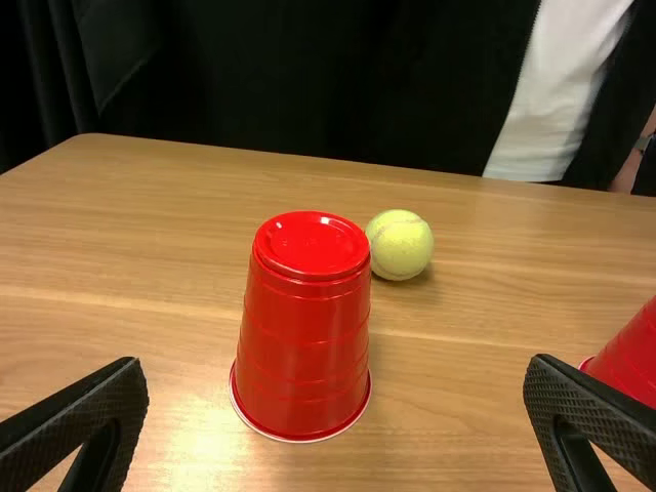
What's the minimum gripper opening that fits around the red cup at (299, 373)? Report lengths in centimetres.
roughly 7.0cm
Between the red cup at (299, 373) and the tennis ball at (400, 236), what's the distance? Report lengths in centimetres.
roughly 16.8cm
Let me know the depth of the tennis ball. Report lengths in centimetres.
roughly 34.4cm
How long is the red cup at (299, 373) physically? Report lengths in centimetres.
roughly 13.6cm
